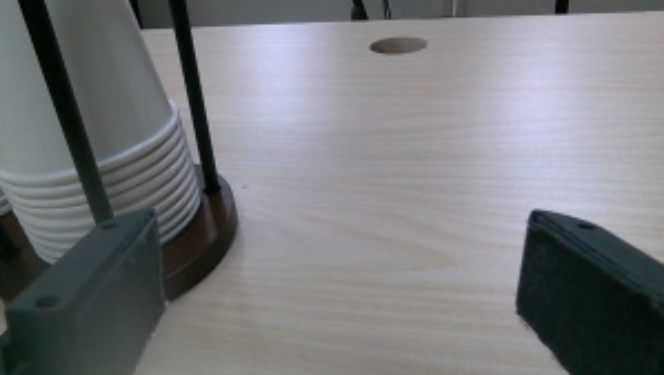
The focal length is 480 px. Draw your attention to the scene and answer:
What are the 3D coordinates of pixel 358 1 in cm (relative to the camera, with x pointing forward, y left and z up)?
(110.4, -5.7, 41.7)

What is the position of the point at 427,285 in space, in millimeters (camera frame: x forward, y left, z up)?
(181, -35, -36)

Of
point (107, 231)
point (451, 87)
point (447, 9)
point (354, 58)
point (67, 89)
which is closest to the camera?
point (107, 231)

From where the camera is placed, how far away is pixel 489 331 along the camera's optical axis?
0.529 ft

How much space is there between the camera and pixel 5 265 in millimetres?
191

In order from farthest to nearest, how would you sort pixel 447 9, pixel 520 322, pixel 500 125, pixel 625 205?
pixel 447 9, pixel 500 125, pixel 625 205, pixel 520 322

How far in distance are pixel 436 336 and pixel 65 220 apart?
13.7cm

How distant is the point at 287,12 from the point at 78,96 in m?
1.50

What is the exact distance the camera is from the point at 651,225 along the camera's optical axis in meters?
0.20

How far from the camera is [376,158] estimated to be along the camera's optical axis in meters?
0.26

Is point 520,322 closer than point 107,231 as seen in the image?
No

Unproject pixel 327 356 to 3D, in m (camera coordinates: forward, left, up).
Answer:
(0.157, 0.002, -0.055)

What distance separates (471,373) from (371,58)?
11.92 inches

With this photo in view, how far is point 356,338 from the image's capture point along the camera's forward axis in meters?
0.16

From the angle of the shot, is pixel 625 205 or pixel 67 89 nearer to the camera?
pixel 67 89

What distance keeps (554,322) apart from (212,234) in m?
0.14

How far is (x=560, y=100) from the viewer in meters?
0.30

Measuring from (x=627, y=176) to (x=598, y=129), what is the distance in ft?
0.16

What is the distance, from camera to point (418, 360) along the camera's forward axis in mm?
154

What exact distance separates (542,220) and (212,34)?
48.7 centimetres

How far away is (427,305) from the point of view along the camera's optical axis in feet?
0.57

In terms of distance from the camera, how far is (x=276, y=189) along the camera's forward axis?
24.5 cm

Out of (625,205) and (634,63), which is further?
(634,63)
